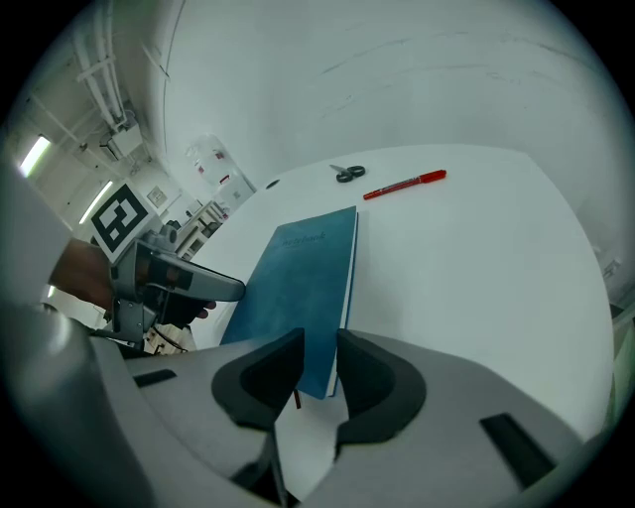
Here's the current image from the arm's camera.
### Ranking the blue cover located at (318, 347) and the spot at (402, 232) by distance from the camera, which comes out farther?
The spot at (402, 232) is the farther one.

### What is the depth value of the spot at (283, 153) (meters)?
It's 0.805 m away.

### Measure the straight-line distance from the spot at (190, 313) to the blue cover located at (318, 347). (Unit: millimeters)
Somewhere around 159 mm.

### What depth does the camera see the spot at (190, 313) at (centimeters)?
Somewhere near 14.3 cm.

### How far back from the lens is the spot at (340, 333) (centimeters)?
About 9.6 cm.

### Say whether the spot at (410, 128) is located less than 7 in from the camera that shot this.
no

